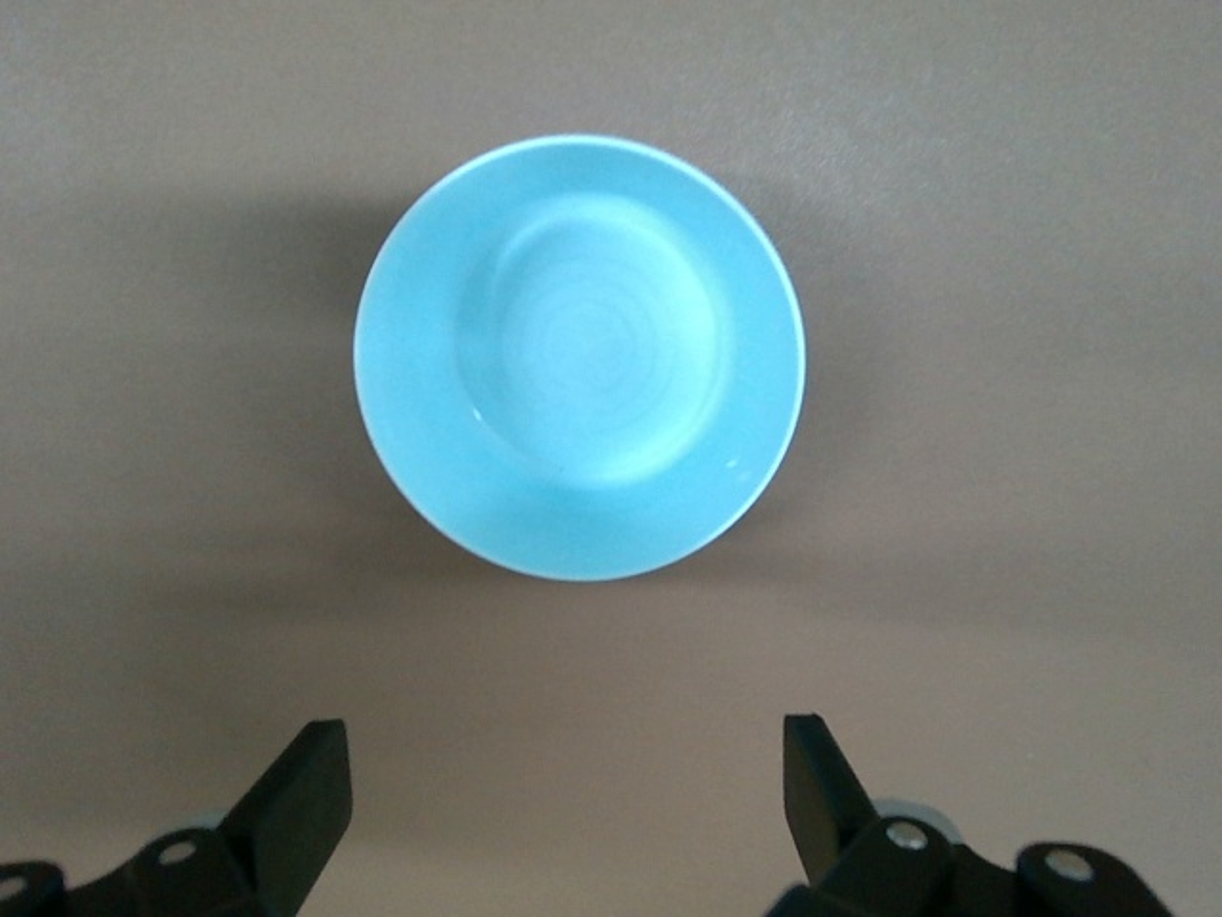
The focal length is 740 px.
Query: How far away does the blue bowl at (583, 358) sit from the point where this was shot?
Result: Around 9.3 in.
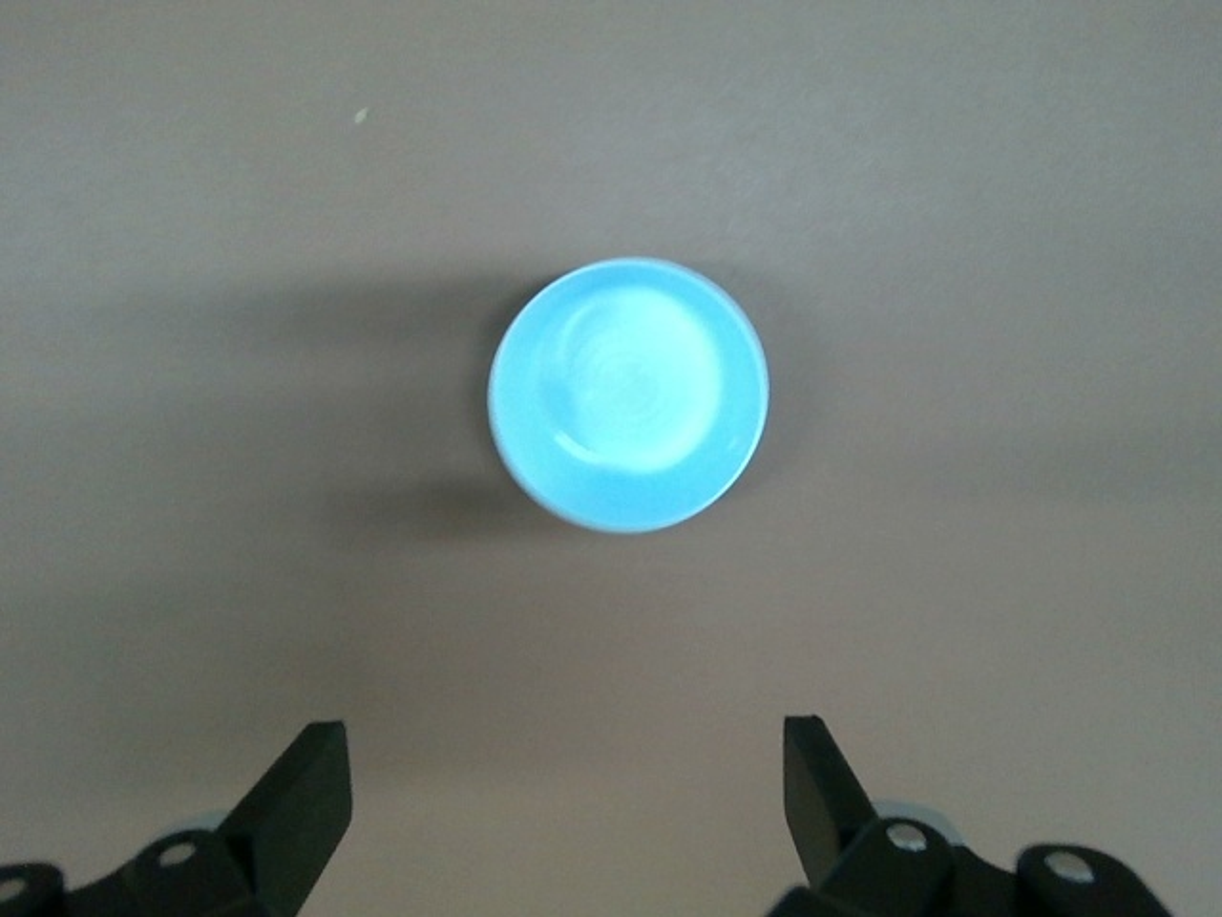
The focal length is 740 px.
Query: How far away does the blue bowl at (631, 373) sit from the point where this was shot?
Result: Around 14.0 in.
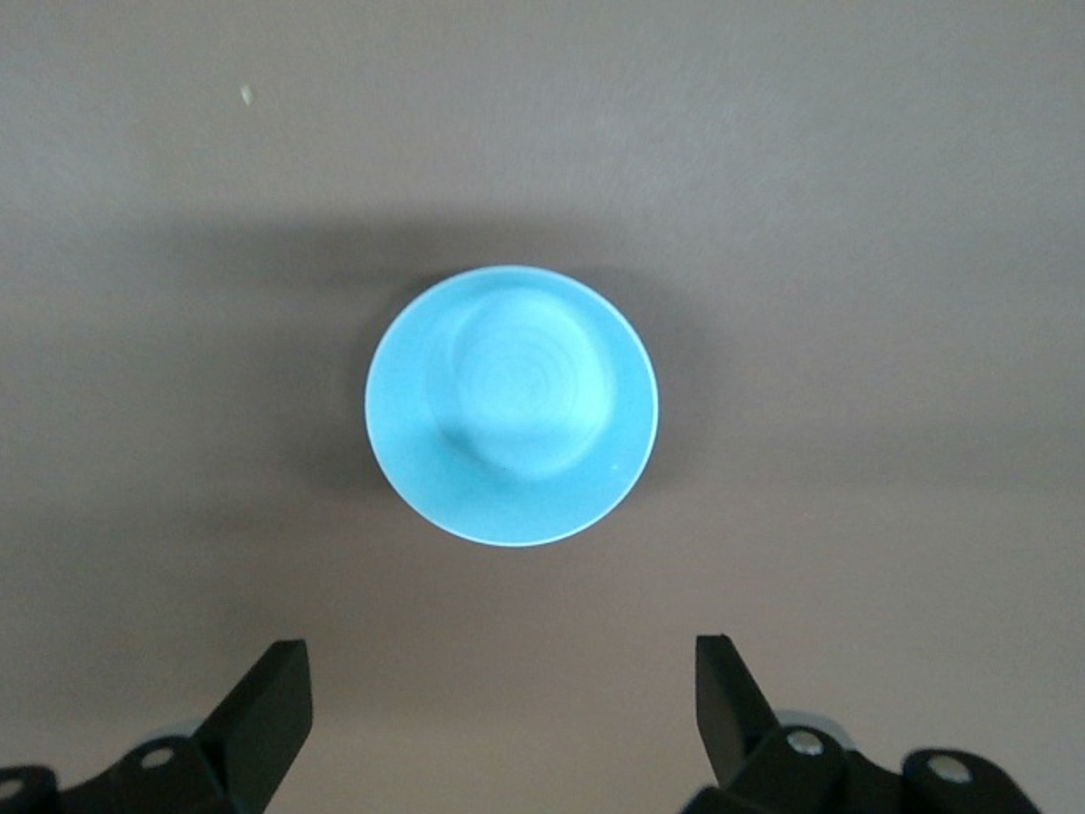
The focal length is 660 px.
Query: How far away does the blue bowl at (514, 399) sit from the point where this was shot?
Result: Around 12.3 in.
